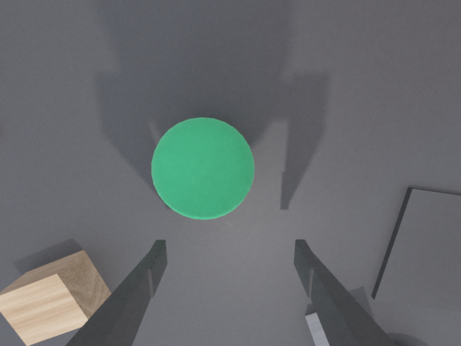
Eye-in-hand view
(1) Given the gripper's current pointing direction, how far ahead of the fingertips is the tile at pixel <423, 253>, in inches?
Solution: 1.3 in from the fingertips.
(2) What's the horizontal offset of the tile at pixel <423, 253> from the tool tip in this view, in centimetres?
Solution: Approximately 13.5 cm right.
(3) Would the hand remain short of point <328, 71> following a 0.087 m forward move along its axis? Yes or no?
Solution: no
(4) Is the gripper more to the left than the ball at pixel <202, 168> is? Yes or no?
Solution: no
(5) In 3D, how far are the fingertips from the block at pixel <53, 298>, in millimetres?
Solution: roughly 120 mm
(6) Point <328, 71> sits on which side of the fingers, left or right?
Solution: Right, as far as I can tell.
